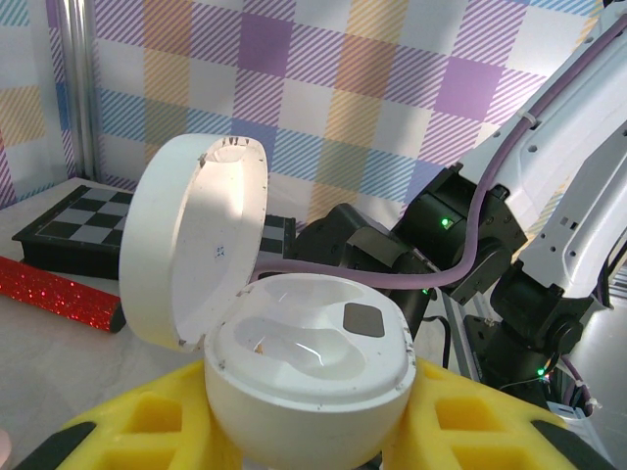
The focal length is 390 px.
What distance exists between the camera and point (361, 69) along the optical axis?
652mm

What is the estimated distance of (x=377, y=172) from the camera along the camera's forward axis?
0.72 metres

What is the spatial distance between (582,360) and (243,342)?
62.9 centimetres

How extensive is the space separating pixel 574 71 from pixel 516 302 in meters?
0.24

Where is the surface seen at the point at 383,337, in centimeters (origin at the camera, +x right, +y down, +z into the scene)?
(1.6, 2.1, 8.1)

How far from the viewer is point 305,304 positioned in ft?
0.29

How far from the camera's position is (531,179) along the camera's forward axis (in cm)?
27.0

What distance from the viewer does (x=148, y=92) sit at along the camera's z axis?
28.63 inches

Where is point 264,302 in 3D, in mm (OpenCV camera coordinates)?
(-10, 15, 88)

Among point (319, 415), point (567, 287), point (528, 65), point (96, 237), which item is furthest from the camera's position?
point (528, 65)

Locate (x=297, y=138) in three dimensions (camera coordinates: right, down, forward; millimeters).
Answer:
(-20, -183, 721)

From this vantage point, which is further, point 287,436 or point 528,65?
point 528,65

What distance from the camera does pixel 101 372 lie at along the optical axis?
37.8 cm

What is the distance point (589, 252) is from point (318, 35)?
1.678ft

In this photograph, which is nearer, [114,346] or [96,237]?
[114,346]

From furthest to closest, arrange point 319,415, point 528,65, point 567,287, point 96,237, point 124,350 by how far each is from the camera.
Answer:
1. point 528,65
2. point 96,237
3. point 124,350
4. point 567,287
5. point 319,415

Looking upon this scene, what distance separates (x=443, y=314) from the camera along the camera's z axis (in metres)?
0.57

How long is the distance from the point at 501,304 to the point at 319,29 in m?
0.51

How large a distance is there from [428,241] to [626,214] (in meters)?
0.21

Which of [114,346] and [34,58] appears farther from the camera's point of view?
[34,58]

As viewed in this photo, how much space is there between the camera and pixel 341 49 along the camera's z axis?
0.64 m

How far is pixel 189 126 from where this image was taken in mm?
744

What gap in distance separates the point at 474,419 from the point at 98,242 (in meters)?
0.52
